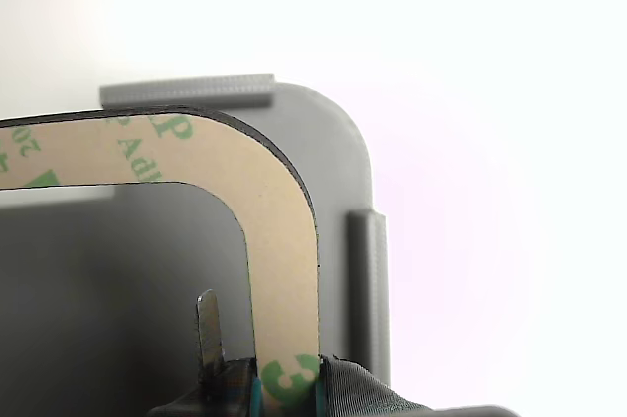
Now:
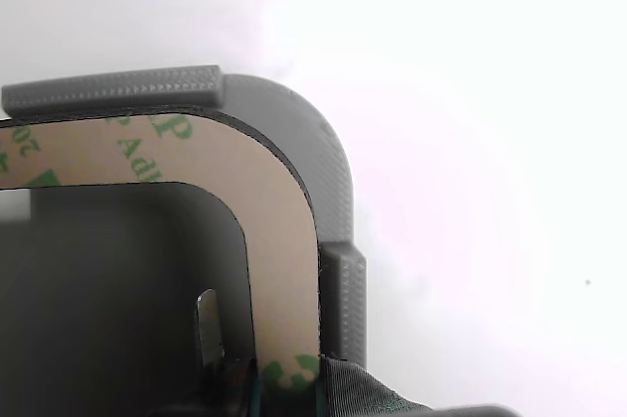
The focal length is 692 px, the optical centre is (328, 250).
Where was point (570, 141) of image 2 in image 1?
[544, 137]
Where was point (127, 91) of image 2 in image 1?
[204, 94]
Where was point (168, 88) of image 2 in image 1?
[236, 92]
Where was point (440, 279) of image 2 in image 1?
[441, 252]
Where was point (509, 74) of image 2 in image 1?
[492, 84]
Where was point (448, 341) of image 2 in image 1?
[449, 304]
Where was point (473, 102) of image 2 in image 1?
[463, 108]
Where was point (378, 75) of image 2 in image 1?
[386, 87]
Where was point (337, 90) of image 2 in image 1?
[353, 100]
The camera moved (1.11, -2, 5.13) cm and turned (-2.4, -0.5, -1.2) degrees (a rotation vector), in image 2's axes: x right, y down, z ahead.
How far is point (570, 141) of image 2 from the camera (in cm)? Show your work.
In image 1: (544, 137)
Lens distortion: too large to triangulate
Depth ≈ 23.2 cm
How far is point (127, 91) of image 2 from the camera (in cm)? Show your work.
In image 1: (204, 94)
Lens distortion: too large to triangulate
Depth ≈ 14.6 cm
